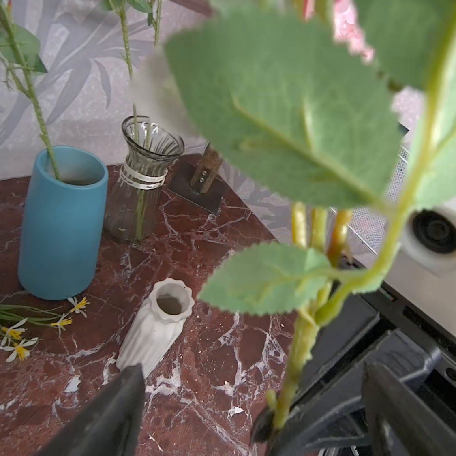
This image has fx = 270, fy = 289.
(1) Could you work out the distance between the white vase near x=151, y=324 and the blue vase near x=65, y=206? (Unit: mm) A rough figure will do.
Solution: 160
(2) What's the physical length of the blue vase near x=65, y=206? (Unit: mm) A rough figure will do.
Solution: 217
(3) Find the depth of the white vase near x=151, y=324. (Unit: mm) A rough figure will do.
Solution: 315
